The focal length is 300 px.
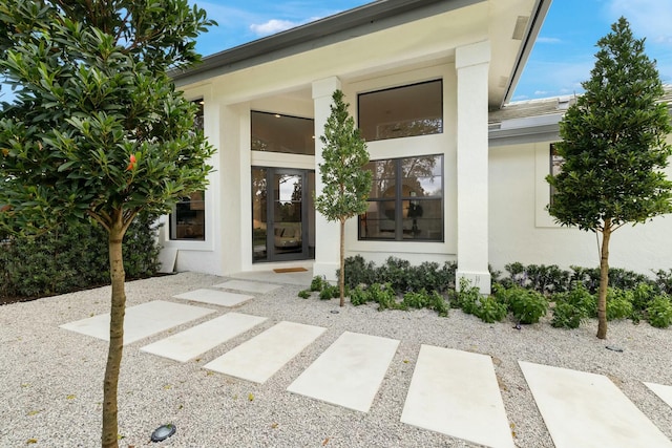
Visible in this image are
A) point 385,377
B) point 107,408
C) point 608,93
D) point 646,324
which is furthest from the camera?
point 646,324

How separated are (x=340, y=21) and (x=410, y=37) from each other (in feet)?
4.09

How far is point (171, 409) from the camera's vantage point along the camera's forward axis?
2.20 meters

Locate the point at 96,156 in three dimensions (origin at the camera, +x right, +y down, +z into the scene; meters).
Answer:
(-1.00, -0.28, 1.24)

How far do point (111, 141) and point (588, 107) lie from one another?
440 cm

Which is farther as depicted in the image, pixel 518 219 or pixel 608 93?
pixel 518 219

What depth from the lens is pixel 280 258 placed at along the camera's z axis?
26.4 ft

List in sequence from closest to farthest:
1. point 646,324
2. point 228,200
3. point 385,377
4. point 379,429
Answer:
point 379,429 → point 385,377 → point 646,324 → point 228,200

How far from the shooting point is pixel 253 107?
24.9 ft

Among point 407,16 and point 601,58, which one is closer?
point 601,58

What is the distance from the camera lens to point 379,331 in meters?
3.70

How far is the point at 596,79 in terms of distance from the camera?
326 centimetres

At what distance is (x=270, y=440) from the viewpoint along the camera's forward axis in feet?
6.22

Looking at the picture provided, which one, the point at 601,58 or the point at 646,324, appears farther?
the point at 646,324

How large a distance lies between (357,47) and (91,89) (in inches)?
202

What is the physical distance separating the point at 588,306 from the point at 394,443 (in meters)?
3.66

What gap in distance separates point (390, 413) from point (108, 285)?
6.41 metres

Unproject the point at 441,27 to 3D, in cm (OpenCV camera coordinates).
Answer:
(172, -320, 486)

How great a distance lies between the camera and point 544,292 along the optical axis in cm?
533

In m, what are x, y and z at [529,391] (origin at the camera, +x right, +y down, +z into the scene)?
(1.58, 1.37, 2.43)

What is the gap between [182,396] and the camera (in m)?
2.37

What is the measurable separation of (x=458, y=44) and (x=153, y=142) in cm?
502

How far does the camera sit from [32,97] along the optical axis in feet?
4.31
